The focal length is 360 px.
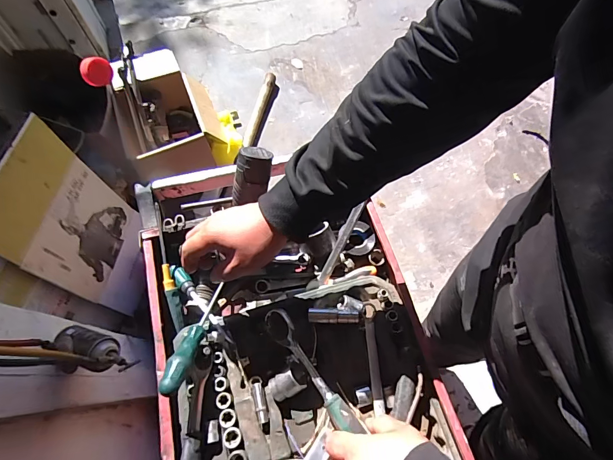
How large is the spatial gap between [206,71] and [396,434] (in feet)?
5.647

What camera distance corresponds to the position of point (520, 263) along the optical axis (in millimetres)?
327

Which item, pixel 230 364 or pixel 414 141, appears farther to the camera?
pixel 230 364

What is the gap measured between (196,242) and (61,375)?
17.67 inches

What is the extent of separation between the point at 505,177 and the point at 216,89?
4.611 feet

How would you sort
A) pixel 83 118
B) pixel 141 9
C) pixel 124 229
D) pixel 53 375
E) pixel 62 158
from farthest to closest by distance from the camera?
1. pixel 141 9
2. pixel 83 118
3. pixel 124 229
4. pixel 62 158
5. pixel 53 375

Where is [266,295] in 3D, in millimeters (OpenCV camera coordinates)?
(-66, 110, 632)

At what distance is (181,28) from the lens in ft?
5.926

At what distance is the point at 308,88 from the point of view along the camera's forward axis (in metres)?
1.752

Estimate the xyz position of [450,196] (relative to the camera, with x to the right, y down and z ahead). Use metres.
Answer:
(0.638, -0.150, 1.573)

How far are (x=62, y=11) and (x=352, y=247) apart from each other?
154.4 cm

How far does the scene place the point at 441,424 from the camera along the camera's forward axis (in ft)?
1.683

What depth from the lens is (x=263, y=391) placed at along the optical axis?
53.6cm

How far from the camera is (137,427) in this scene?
3.342ft

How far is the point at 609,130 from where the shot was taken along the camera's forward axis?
7.41 inches

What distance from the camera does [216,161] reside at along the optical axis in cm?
144.3

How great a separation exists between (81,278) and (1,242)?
10.94 inches

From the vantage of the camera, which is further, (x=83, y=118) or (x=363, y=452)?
(x=83, y=118)

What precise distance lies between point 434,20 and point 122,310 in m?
1.241

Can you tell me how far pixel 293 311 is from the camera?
0.573m

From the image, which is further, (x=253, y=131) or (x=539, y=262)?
(x=253, y=131)

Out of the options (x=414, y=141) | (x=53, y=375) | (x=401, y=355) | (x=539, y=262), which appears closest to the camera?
(x=539, y=262)

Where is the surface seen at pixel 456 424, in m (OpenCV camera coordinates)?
(0.201, 0.258, 0.493)
